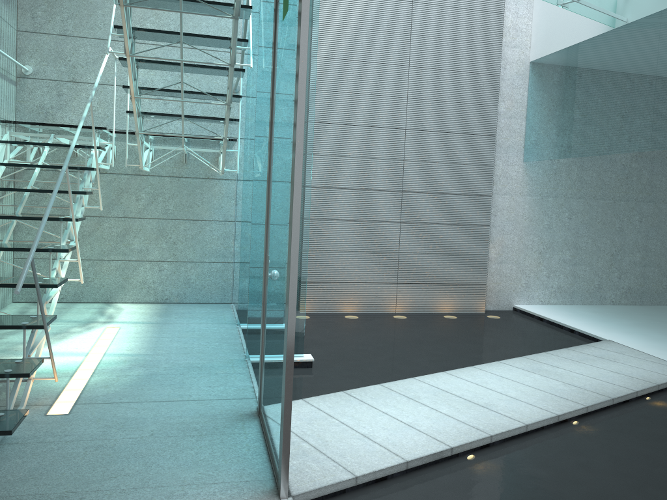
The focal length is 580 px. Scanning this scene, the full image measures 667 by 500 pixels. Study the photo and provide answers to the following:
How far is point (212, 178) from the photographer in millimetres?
5552

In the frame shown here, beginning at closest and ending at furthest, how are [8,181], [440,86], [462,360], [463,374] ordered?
[463,374] < [462,360] < [8,181] < [440,86]

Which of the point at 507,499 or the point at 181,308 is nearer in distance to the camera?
the point at 507,499

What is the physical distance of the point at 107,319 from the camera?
474cm

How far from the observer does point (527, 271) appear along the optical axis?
6386mm

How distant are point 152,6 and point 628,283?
5860 mm

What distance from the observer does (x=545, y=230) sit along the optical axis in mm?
6402

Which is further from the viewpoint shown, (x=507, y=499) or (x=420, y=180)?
(x=420, y=180)

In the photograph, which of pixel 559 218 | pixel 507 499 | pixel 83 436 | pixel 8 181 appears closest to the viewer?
pixel 507 499

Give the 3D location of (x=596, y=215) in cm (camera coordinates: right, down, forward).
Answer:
(297, -16, 653)

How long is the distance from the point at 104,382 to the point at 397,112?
375 centimetres

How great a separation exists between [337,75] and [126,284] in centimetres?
283

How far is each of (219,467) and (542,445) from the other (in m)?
1.56

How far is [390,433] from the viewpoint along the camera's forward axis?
8.88 feet

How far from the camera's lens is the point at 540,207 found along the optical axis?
6.37 metres

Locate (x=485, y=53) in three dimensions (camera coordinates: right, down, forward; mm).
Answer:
(1557, -1805, 5908)

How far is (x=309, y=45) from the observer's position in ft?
12.4

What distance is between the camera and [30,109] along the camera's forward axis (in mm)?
5155

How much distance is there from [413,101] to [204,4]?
2.77 meters

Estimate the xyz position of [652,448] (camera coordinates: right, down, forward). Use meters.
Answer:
(1.57, 1.07, 2.83)

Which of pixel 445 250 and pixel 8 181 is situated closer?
pixel 8 181

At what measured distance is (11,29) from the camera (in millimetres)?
4949

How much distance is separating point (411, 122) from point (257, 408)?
144 inches
